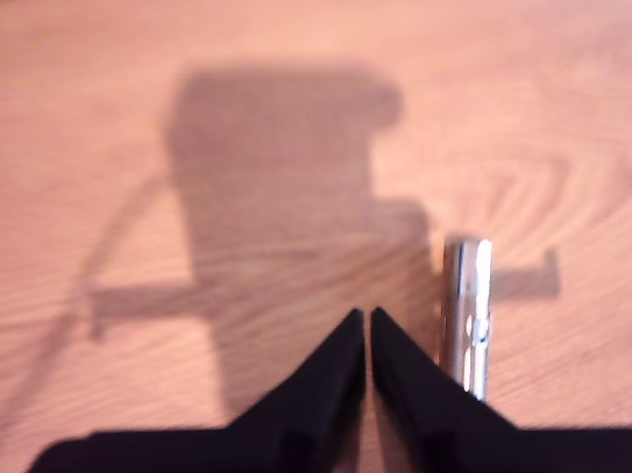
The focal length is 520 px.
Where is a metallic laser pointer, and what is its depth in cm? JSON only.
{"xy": [468, 314], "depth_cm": 20.2}
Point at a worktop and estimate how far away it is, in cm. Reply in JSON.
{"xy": [574, 87], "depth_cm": 23.4}
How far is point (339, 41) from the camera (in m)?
0.23
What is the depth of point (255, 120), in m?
0.22
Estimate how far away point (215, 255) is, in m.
0.22
